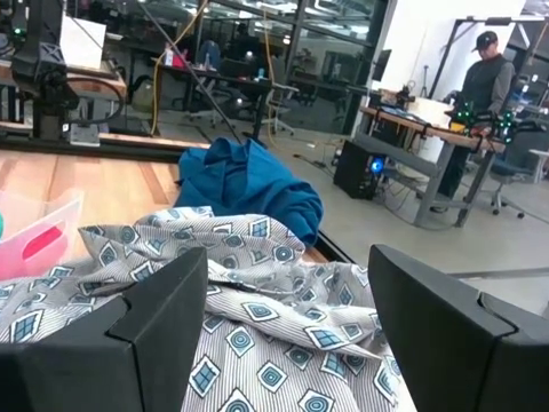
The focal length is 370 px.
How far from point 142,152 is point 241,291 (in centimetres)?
56.0

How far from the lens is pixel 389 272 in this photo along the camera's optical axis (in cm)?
9.6

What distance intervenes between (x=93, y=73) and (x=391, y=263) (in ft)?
6.239

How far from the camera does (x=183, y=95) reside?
451.0cm

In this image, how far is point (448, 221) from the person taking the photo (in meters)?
3.455

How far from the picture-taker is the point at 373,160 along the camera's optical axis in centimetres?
337.7

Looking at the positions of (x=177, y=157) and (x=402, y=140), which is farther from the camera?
(x=402, y=140)

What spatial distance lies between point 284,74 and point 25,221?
4708 millimetres

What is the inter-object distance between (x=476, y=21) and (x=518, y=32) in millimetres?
399

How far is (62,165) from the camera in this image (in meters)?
0.618

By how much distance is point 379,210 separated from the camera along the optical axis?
3.336 metres

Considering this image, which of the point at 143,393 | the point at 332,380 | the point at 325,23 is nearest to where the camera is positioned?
the point at 143,393

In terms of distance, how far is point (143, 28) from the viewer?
3756 mm

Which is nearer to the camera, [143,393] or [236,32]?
[143,393]

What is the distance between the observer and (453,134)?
303.5cm

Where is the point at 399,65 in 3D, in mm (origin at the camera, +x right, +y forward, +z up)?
(1274, 3835, 1428)

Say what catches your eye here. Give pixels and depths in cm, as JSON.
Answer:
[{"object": "grey patterned cloth", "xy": [243, 333], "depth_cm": 22.4}]

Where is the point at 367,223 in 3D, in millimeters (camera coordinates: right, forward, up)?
(736, 2993, -139)
